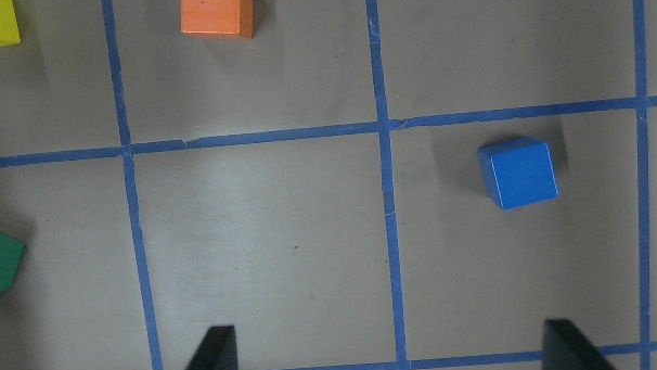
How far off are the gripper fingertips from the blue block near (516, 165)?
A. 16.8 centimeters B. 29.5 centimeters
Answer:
B
